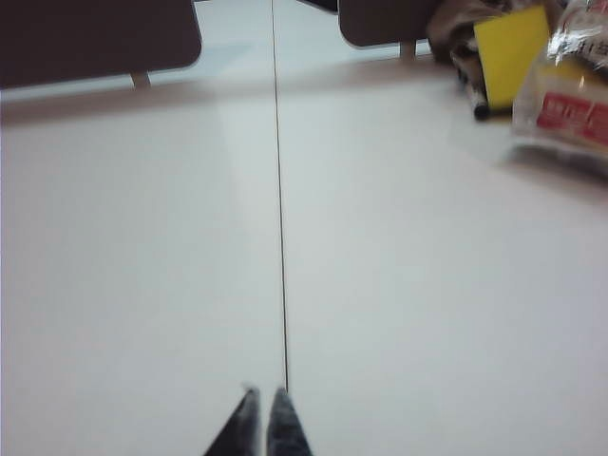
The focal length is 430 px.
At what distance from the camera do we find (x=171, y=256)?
324 millimetres

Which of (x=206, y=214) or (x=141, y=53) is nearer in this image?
(x=206, y=214)

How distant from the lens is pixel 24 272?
0.324m

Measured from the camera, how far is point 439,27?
585 millimetres

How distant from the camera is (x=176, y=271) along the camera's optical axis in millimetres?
310

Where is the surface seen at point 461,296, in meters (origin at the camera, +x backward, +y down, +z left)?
(-0.267, 0.043, -0.094)

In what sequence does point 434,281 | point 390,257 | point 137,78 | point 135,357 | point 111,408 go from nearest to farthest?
point 111,408
point 135,357
point 434,281
point 390,257
point 137,78

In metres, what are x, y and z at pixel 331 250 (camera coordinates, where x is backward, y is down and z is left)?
(-0.313, 0.017, -0.016)

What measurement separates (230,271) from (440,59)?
48.3cm

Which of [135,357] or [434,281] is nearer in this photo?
[135,357]

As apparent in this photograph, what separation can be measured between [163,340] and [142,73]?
508 mm

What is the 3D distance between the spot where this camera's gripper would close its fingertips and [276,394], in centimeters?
13.8

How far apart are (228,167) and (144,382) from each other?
23.8 cm

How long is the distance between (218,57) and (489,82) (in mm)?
472

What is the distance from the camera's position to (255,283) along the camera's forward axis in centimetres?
29.3

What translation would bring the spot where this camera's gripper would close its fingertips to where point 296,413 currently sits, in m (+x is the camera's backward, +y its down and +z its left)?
(-0.120, 0.056, -0.003)

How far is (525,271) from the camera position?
0.917 ft

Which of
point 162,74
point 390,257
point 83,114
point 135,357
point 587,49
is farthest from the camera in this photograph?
point 162,74

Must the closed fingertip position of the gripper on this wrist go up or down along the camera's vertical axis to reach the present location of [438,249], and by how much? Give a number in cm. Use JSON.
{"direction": "up", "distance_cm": 2.1}

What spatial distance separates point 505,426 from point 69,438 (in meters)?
0.211

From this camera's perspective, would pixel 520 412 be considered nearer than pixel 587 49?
Yes

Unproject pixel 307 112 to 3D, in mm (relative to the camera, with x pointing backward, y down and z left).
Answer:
(-521, -137, 3)

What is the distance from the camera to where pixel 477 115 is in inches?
18.15

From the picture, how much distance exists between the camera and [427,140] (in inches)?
17.23

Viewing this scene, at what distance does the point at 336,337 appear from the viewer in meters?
0.250

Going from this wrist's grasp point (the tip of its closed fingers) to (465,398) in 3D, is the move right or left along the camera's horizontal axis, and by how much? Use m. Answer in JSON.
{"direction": "right", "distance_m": 0.086}

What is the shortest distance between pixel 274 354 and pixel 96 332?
11.6 centimetres
